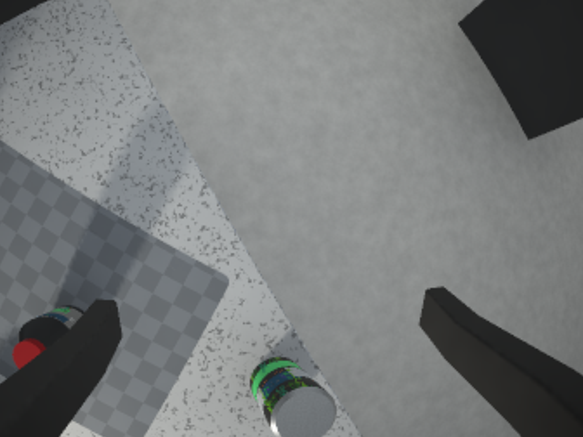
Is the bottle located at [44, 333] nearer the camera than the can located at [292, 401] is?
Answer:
Yes.
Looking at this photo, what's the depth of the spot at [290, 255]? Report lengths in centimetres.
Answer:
135.5 cm.
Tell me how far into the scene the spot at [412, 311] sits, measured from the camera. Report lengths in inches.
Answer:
58.0 in.
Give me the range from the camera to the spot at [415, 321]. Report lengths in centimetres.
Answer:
147.5 cm.
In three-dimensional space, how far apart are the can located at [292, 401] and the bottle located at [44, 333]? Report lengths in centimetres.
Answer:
23.5 cm.
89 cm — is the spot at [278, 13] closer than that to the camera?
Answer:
No.
